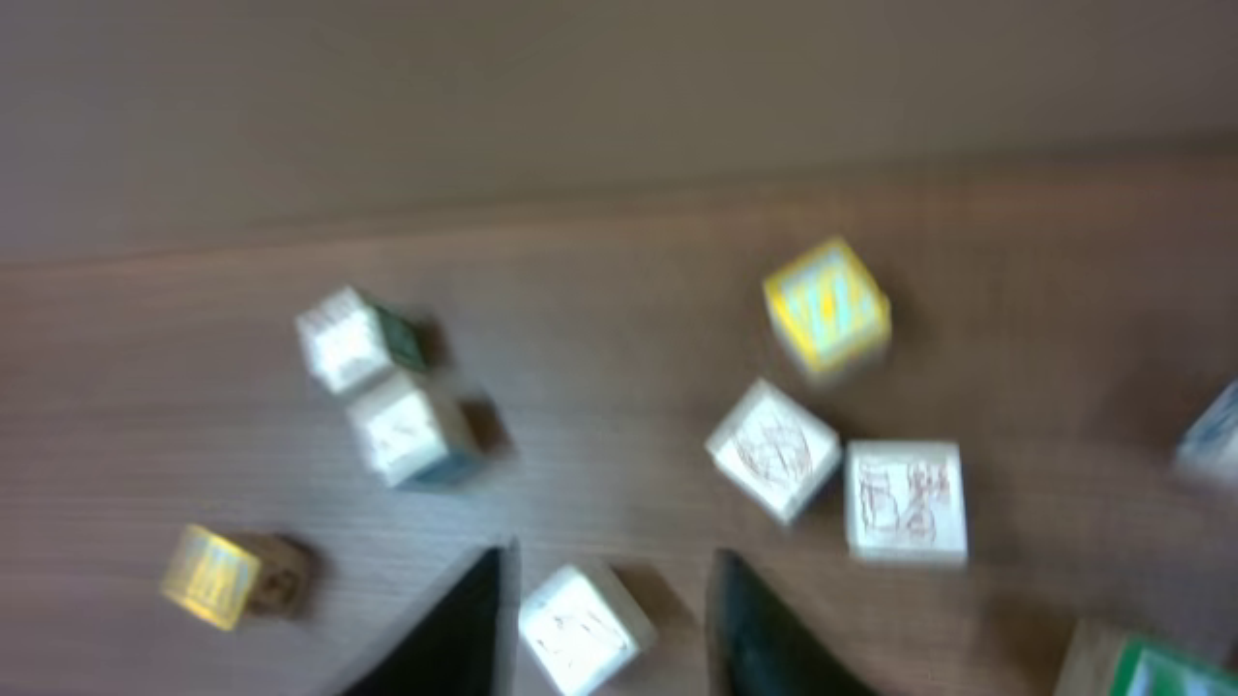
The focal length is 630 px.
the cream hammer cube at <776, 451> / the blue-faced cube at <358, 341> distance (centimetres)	17.0
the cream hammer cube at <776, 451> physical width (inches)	1.4
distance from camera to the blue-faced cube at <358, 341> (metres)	0.257
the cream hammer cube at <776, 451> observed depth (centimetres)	20.2
